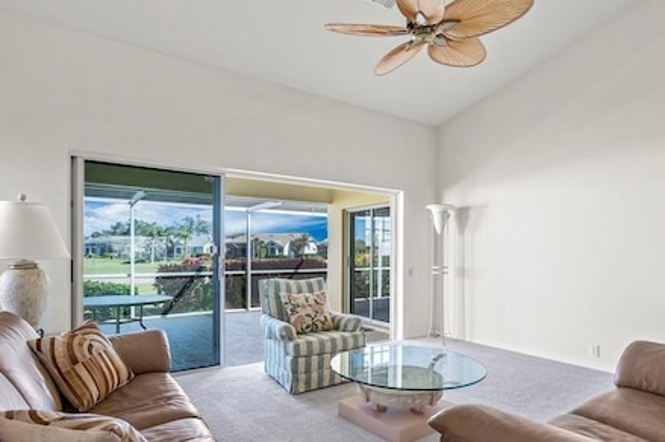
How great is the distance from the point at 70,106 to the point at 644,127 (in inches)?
200

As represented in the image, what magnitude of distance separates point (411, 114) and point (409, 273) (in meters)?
2.09

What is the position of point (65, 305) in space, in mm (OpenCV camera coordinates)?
(-2139, 687, 3442)

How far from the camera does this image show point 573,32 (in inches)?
171

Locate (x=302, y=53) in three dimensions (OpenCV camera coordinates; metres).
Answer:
(-0.28, -1.57, 4.15)

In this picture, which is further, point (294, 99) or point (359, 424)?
point (294, 99)

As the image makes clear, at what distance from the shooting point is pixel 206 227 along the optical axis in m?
4.29

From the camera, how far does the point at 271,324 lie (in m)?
3.72

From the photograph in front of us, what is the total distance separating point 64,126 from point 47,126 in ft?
0.36

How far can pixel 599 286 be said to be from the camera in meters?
4.17

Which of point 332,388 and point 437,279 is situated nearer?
point 332,388

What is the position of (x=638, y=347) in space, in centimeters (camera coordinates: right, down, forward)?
(173, 72, 228)

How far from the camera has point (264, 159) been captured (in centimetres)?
445

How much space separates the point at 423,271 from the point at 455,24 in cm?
387

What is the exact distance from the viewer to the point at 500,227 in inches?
201

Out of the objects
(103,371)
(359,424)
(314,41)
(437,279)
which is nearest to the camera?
(103,371)

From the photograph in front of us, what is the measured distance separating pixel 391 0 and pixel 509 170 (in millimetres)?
2533

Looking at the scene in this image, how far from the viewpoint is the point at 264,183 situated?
698 centimetres

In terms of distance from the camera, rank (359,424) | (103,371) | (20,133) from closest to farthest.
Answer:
(103,371)
(359,424)
(20,133)

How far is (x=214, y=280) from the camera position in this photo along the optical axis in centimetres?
426

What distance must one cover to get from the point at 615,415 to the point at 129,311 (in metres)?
3.84

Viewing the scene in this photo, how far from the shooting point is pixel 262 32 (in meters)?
3.83

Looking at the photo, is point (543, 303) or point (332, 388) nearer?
point (332, 388)
